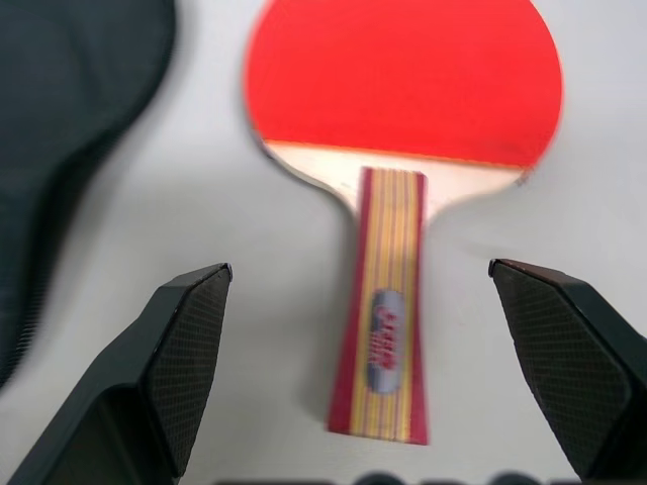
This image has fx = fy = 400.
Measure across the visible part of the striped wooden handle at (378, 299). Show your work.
Real span ≈ 9.3 cm
Opposite edges: (378, 169), (378, 438)
Apparent span = 438 − 169 = 269 px
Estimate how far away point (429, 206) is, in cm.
14.9
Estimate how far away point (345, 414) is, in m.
0.12
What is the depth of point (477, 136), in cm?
15.6
